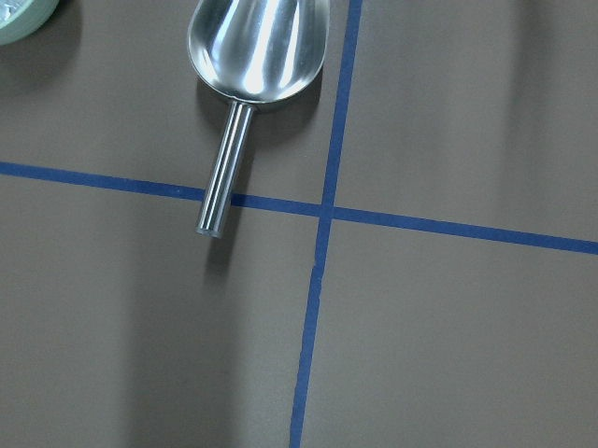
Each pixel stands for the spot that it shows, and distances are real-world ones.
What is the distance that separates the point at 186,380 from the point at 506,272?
27.2cm

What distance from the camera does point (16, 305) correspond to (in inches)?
13.51

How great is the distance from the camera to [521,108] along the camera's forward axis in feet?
1.136

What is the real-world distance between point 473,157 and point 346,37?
139 millimetres

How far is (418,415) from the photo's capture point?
0.348m

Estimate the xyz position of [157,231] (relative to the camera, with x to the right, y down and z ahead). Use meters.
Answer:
(-0.114, 0.007, 0.344)

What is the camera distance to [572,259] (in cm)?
34.8

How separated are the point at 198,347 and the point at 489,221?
0.254 m

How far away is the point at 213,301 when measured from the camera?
34.5 cm

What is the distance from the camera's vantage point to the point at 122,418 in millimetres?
345

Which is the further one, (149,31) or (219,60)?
(149,31)

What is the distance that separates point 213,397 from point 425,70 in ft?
1.023

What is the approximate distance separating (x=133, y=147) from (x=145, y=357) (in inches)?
6.61

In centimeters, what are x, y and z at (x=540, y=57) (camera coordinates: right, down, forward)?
(19.3, -13.3, 34.6)

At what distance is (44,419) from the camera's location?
345mm

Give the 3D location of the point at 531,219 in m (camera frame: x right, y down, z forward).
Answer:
(0.186, -0.002, 0.347)

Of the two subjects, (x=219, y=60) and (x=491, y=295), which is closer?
(x=219, y=60)

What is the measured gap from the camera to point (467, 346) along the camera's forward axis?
0.348 meters

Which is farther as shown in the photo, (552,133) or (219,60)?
(552,133)

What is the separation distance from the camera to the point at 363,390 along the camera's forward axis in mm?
348

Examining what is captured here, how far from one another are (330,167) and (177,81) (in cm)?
13.9
